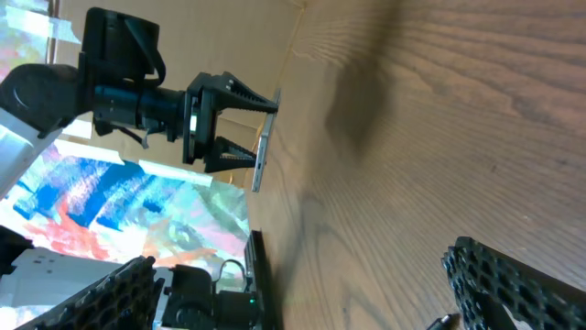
**which one closer to camera, the point at column 187, row 246 or the point at column 427, row 282?**
The point at column 427, row 282.

**I need to know which of the point at column 91, row 82 and the point at column 236, row 239 is farther from the camera.**
The point at column 236, row 239.

**What's the camera depth reading for the point at column 378, row 90?**
0.354m.

**Is the point at column 534, row 217 or is the point at column 188, row 242 the farther one from the camera?**
The point at column 188, row 242.

**The point at column 91, row 82 and the point at column 427, row 282: distance?**
0.378m.

**I want to know how far the point at column 378, row 90 is from the point at column 534, row 217.**
0.224m.

